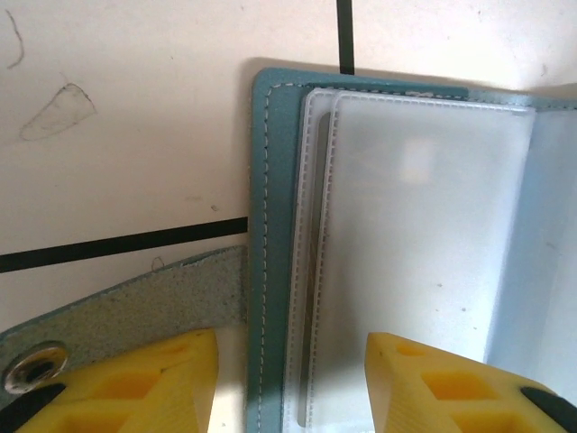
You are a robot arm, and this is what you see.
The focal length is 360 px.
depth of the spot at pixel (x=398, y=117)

89 millimeters

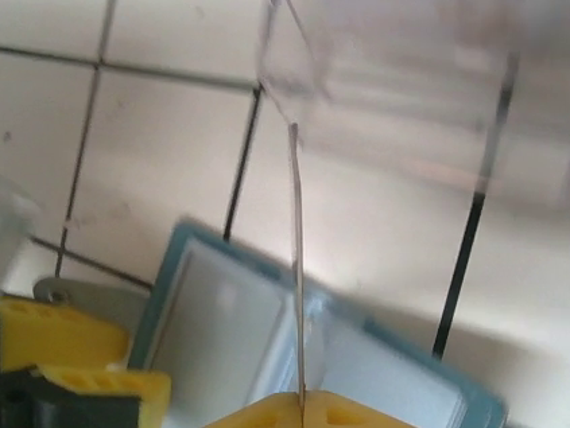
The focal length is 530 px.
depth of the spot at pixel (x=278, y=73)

227 millimeters

